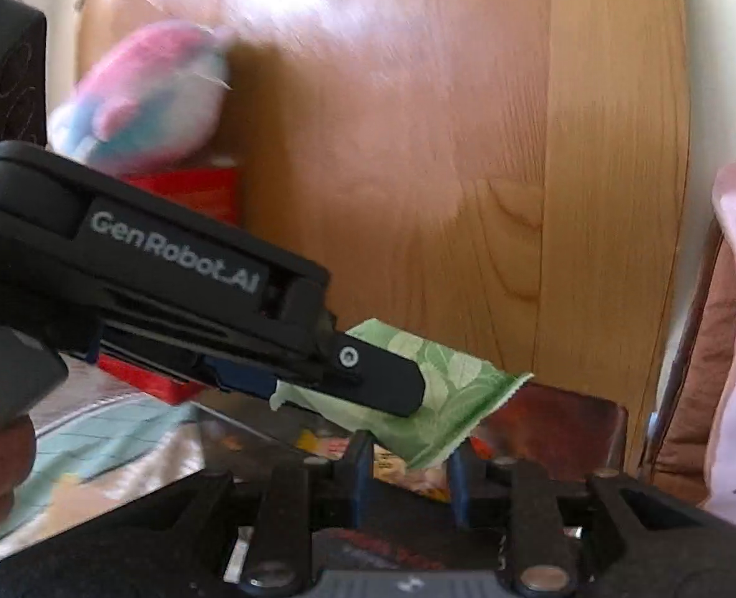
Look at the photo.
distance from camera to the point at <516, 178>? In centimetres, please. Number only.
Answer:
28.1
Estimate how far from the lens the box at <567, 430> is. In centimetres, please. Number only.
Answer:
20.7
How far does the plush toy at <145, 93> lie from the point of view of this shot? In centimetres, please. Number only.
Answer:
30.1
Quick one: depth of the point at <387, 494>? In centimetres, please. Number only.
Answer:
16.5
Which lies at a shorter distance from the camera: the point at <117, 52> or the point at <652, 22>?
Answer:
point at <652, 22>
